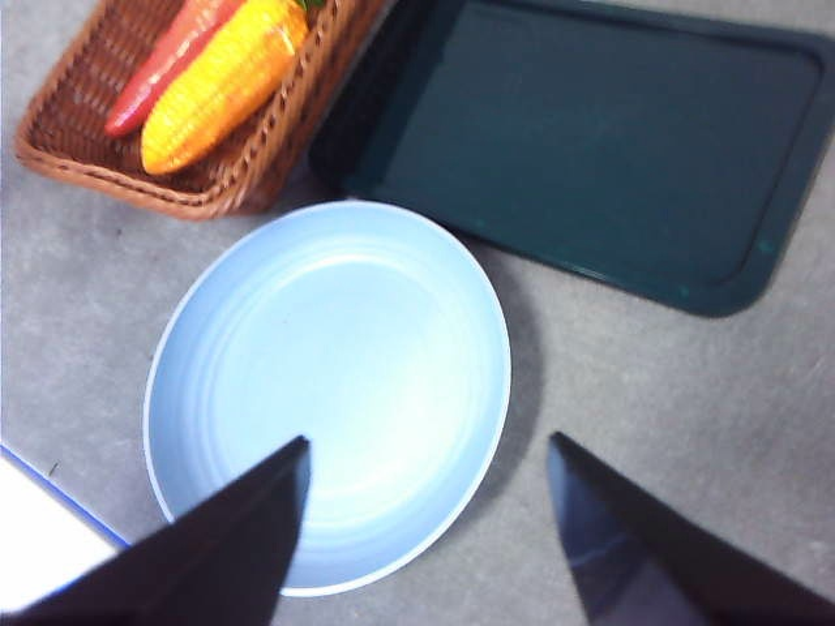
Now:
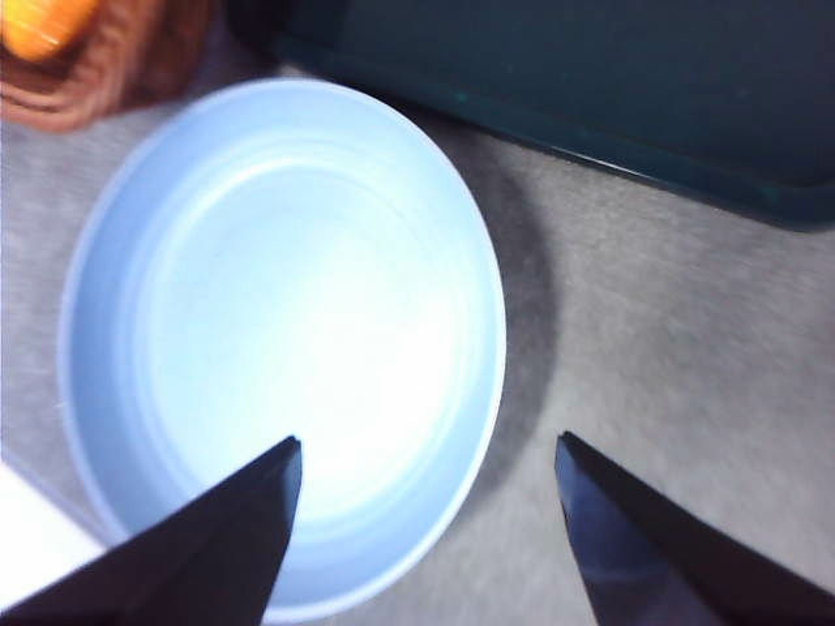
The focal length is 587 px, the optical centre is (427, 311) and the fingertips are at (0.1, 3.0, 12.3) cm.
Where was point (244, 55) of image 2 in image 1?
[319, 188]
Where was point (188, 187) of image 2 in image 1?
[272, 270]
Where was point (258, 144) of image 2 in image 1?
[329, 244]
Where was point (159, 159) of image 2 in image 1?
[253, 248]
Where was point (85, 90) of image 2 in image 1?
[221, 194]
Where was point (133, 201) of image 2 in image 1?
[227, 277]
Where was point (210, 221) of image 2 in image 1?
[282, 297]
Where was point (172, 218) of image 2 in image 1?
[255, 291]
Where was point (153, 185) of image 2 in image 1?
[245, 266]
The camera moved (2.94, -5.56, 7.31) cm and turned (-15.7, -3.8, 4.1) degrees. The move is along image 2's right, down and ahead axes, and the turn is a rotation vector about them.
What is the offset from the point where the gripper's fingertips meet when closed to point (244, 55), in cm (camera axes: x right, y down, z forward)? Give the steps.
Same point in image 1: (319, 188)
Lens distortion: small
Corrected for the turn = (319, 188) rotated by (15.7, 3.8, -4.1) degrees = (335, 15)
Shift in x = 335 − 244 = 91 px
Pixels from centre = 335 − 427 = -92 px
Depth = (focal length × move right − pixels from centre × move ahead) / shift = (587 × 2.94 − (-92) × 7.31) / 91 = (1725.78 − (-672.52)) / 91 = 2398.3 / 91 = 26.4 cm
Right of the camera = (x − centre x) × depth / focal length = (244 − 427) × 26.4 / 587 = -8.2 cm
Down from the camera = (y − centre y) × depth / focal length = (55 − 311) × 26.4 / 587 = -11.5 cm
From the fingertips = (right, down, depth) − fingertips = (-8.2, -11.5, 26.4) − (0.1, 3.0, 12.3) = (-8.3, -14.5, 14.1) cm
Between the fingers? no
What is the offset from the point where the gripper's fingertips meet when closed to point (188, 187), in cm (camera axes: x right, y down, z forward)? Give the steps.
Same point in image 1: (272, 270)
Lens distortion: small
Corrected for the turn = (272, 270) rotated by (15.7, 3.8, -4.1) degrees = (297, 114)
Shift in x = 297 − 188 = 109 px
Pixels from centre = 297 − 427 = -130 px
Depth = (focal length × move right − pixels from centre × move ahead) / shift = (587 × 2.94 − (-130) × 7.31) / 109 = (1725.78 − (-950.3)) / 109 = 2676.08 / 109 = 24.6 cm
Right of the camera = (x − centre x) × depth / focal length = (188 − 427) × 24.6 / 587 = -10.0 cm
Down from the camera = (y − centre y) × depth / focal length = (187 − 311) × 24.6 / 587 = -5.2 cm
From the fingertips = (right, down, depth) − fingertips = (-10.0, -5.2, 24.6) − (0.1, 3.0, 12.3) = (-10.1, -8.2, 12.3) cm
Between the fingers? no
